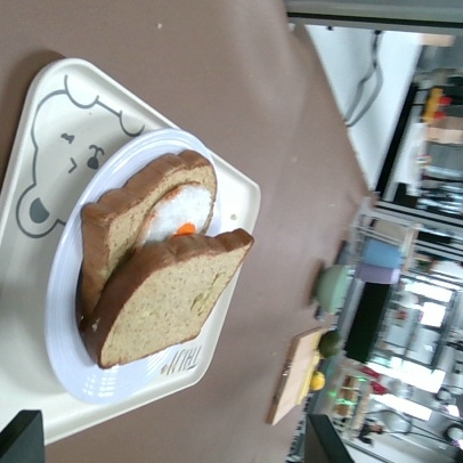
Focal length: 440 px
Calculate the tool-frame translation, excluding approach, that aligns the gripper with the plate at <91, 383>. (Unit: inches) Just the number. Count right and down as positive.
[-3.0, 1.6]
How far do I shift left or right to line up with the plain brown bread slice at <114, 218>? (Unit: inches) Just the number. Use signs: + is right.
-1.7
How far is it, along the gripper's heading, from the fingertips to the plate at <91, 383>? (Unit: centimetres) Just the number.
17.1
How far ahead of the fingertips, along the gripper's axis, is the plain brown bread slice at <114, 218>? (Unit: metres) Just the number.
0.106
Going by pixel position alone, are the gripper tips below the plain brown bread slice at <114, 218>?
yes
